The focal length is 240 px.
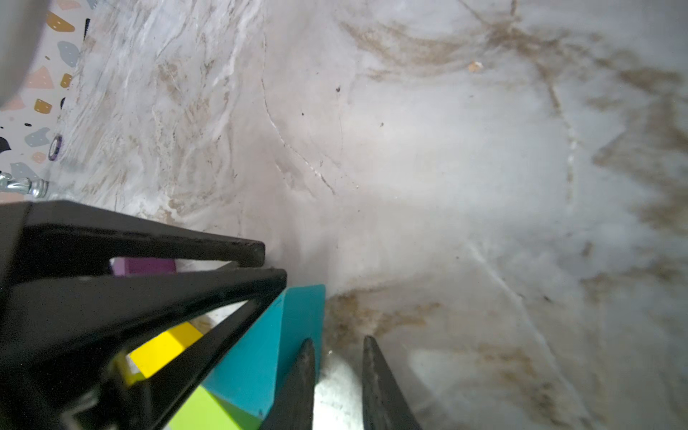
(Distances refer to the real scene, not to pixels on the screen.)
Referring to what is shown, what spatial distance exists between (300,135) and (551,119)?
0.110m

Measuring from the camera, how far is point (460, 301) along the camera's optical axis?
8.5cm

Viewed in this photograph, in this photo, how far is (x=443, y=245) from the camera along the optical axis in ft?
0.300

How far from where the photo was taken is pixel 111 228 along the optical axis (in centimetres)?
8.4

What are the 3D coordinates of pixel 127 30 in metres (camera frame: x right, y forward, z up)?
(-0.283, 0.321, 0.227)

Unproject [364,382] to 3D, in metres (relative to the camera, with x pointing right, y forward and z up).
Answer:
(0.009, 0.090, -0.059)

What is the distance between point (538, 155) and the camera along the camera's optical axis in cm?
8.2

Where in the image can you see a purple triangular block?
(144, 266)

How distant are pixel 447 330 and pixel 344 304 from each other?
0.041m

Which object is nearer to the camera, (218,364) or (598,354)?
(598,354)

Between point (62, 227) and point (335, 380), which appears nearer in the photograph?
point (62, 227)

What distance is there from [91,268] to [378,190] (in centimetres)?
11.1

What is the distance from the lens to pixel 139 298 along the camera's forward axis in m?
0.065

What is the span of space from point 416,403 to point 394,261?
0.047 meters

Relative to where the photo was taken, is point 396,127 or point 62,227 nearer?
point 62,227

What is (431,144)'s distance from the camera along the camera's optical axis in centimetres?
10.0

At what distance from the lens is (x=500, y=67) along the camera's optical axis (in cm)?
9.3

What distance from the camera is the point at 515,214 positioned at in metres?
0.082
